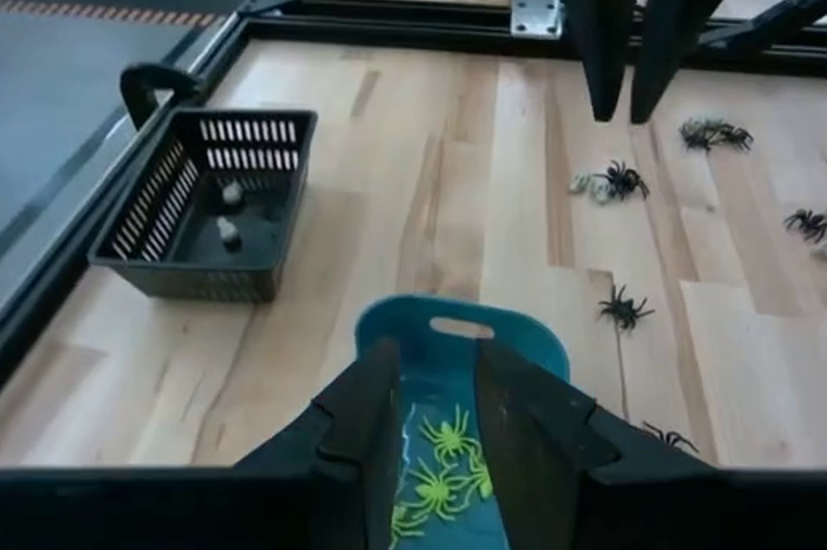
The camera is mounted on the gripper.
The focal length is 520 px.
> From the gripper's fingertips, what is the position of the green spider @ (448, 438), in millimetres? Axes: x right, y down, z forward.
(20, 70, 164)
